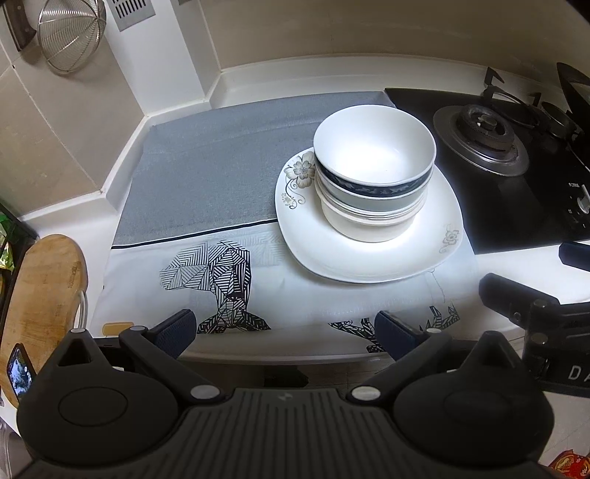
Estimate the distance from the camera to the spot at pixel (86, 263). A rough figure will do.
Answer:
15 inches
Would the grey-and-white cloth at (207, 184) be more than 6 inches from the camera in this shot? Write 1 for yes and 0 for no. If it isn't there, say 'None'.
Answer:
1
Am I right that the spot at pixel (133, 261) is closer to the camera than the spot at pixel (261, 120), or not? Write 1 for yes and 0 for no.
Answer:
1
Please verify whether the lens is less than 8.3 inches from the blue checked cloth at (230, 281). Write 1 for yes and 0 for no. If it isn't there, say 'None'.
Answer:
None
